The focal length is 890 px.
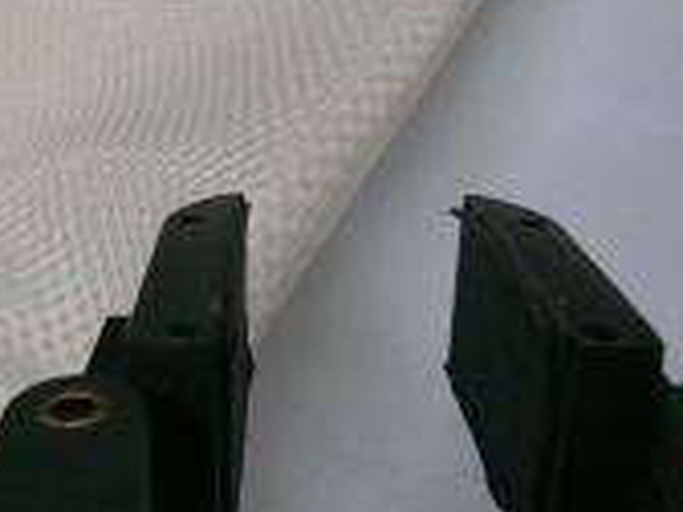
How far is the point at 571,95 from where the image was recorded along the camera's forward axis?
210mm

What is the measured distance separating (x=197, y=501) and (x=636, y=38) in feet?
0.59

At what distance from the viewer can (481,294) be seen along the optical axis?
0.10 meters

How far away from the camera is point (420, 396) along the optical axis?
17.0 centimetres

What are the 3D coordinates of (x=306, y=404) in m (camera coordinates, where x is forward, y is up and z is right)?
(0.171, -0.028, -0.007)

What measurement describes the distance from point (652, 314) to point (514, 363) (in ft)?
0.32

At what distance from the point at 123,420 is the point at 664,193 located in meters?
0.15

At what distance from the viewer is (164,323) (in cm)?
7.8

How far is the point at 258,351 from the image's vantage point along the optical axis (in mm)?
178

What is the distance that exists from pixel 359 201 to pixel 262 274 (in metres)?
0.04

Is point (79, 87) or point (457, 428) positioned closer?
point (457, 428)

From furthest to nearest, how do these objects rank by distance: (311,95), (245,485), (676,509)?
1. (311,95)
2. (245,485)
3. (676,509)

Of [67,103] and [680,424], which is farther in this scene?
[67,103]

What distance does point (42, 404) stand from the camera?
0.07 m

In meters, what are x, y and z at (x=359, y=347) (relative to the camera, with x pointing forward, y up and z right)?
(0.177, -0.018, 0.003)

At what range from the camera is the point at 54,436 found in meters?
0.07

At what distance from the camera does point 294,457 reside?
16.4 centimetres

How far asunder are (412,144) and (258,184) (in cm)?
4.8

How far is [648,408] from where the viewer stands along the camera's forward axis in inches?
3.09

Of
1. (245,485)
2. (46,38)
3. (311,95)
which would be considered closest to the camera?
(245,485)

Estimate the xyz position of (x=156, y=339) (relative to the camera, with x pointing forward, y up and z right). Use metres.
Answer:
(0.075, -0.007, -0.016)

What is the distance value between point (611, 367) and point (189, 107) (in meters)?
0.15

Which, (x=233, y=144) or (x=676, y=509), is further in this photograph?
(x=233, y=144)
